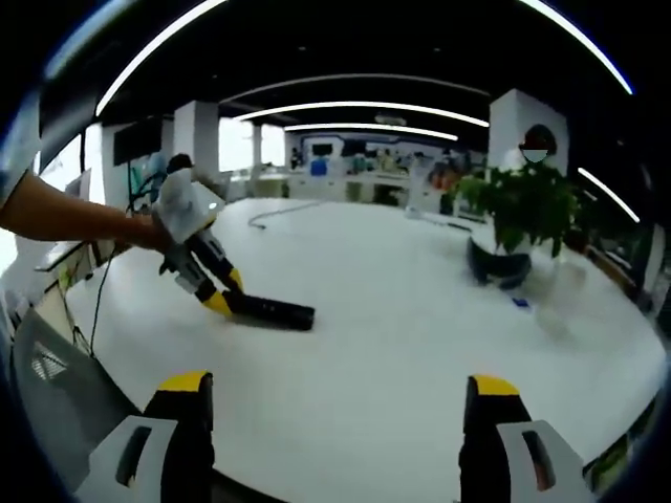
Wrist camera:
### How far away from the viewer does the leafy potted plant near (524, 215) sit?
Roughly 0.355 m.

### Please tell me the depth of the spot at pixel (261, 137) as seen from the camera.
Looks like 4.557 m.

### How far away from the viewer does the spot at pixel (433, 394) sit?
It's roughly 0.206 m from the lens.

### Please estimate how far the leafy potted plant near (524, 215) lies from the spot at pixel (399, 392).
Roughly 0.461 m in a straight line.

